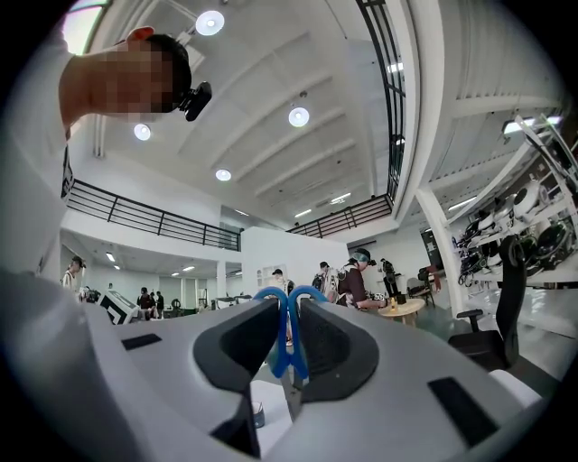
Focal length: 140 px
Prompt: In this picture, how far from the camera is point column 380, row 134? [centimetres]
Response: About 439.9 cm

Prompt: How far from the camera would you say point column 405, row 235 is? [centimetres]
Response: About 443.0 cm

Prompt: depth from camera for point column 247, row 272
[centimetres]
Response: About 466.1 cm

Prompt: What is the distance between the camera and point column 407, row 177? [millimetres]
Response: About 1982 mm

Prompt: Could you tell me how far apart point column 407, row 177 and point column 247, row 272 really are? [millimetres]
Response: About 5209 mm

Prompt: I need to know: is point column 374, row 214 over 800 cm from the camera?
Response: No

